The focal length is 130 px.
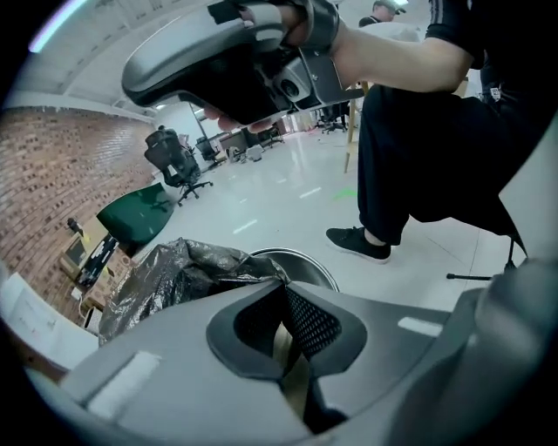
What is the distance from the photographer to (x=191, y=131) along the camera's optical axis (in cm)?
357.7

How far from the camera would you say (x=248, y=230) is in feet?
2.789

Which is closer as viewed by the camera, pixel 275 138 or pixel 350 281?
pixel 350 281

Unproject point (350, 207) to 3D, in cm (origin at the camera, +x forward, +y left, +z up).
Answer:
(72.6, -41.0, 6.5)

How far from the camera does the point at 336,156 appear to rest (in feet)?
4.754

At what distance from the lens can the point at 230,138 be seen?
3.319 m

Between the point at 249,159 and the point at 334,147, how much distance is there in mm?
1892

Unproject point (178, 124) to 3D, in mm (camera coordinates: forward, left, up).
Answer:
(3246, 3531, 3270)

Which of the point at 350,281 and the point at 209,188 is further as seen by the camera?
the point at 209,188

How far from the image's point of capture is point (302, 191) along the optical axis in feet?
3.404

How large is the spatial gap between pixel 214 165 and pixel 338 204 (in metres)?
4.589

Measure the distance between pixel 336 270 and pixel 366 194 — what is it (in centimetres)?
31.8

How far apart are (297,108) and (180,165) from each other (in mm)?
2247

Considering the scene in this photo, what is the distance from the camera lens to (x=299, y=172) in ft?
4.484

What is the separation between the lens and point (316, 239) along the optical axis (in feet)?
2.063

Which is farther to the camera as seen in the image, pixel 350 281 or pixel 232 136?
pixel 232 136

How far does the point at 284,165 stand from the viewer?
67.83 inches
